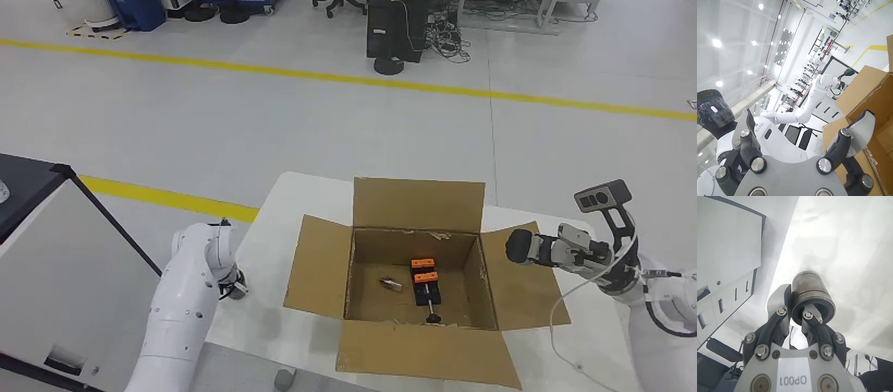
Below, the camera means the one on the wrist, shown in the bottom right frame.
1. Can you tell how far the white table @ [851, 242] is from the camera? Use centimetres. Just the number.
12.4
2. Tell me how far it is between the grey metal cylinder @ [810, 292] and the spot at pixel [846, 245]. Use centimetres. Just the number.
9.6
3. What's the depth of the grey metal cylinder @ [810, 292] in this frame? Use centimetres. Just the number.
10.3
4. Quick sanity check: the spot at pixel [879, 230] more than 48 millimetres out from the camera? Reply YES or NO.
YES
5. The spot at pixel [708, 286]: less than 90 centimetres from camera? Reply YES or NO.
YES
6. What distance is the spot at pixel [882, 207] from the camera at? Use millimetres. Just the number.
95
